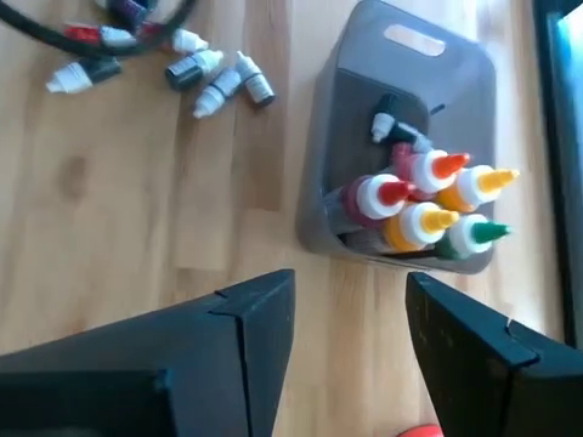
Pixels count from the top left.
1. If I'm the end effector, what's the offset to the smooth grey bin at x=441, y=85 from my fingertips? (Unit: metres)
right: 0.104, up: 0.044 and forward: 0.292
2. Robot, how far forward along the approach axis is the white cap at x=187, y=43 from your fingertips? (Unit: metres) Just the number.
0.236
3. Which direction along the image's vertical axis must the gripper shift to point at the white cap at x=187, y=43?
up
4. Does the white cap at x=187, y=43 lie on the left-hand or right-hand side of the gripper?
left
